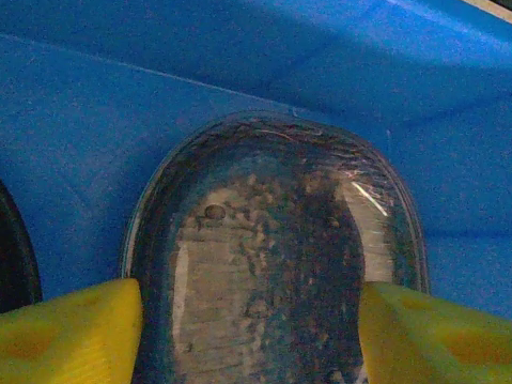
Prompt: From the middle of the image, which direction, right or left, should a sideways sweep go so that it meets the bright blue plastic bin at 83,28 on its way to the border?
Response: left

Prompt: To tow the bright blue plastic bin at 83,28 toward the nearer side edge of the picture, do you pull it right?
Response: no

